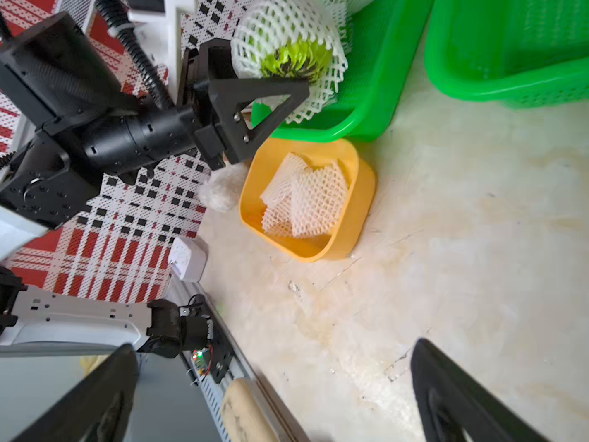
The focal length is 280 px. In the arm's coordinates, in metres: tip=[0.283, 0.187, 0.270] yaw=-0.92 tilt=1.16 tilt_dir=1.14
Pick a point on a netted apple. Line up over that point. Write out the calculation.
Netted apple: at (291, 58)
Spot straight below the gripper: (485, 361)
Error right in the picture ≈ -0.016 m
Error up in the picture ≈ 0.194 m
Picture right, in the arm's axes = (cos(yaw), sin(yaw)) = (cos(-0.92), sin(-0.92)) = (0.606, -0.796)
Picture up, in the arm's axes = (-sin(yaw), cos(yaw)) = (0.796, 0.606)
Move = error right × picture right + error up × picture up = -0.016 × (0.606, -0.796) + 0.194 × (0.796, 0.606) = (0.145, 0.130) m
Goal = tip + move = (0.283, 0.187) + (0.145, 0.130) = (0.428, 0.317) m
Distance to move = √(0.145² + 0.130²) = 0.195 m
Lined up to begin with (within 0.02 m)? 0.195 ≥ 0.02, so no
